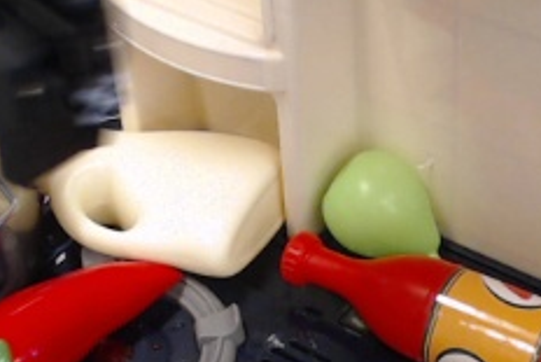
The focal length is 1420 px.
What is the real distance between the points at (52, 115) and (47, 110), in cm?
0.2
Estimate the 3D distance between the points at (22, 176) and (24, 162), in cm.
0.7
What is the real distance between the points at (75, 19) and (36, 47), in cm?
2.0
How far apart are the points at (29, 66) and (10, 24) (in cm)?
0.9
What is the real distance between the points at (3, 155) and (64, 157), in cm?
1.9
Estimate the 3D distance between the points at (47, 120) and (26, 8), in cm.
4.9
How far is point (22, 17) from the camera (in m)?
0.29
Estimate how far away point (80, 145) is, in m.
0.34
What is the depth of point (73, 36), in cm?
28.2
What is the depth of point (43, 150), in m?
0.33
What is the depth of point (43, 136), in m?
0.33
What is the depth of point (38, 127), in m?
0.32
